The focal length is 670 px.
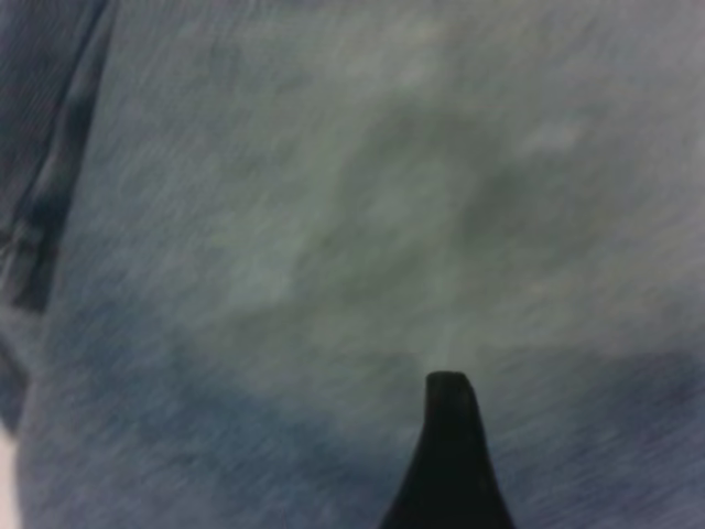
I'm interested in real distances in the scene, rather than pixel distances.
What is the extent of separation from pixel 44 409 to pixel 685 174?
6.66 inches

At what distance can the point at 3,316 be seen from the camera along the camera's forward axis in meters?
0.188

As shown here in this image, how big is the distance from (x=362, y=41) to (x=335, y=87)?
13 mm

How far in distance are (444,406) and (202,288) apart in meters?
0.089

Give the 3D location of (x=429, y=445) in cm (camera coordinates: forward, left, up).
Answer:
(9.8, -1.0, -2.5)

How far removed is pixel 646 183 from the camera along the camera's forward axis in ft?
0.504

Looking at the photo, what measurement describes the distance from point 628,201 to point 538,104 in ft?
0.100

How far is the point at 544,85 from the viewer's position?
15.4 centimetres

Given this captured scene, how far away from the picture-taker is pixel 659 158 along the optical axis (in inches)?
5.97

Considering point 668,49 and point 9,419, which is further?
point 9,419

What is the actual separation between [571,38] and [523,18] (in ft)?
0.037

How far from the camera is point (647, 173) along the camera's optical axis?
0.153 metres

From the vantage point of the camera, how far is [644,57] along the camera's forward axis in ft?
0.484

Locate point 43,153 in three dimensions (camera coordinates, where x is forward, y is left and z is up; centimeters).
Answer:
(18.2, 8.4, 3.2)

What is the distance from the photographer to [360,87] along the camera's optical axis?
16.6cm

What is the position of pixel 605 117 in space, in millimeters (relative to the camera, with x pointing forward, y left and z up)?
(152, -55, 35)

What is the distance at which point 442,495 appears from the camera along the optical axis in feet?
0.281

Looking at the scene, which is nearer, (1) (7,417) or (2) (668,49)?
(2) (668,49)

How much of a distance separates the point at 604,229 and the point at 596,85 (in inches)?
1.29

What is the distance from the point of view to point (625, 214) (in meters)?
0.156
